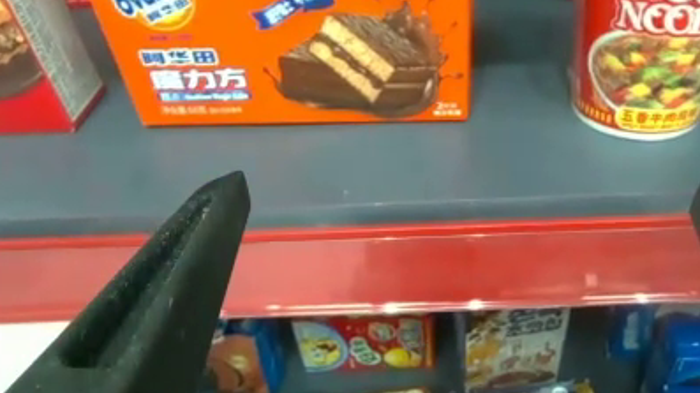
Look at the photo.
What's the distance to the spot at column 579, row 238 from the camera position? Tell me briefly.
Depth: 8.9 in.
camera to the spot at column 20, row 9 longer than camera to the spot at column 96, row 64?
No
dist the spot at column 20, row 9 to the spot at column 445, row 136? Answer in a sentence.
It's about 7.8 in.
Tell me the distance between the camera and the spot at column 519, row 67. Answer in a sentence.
I'd estimate 12.4 in.
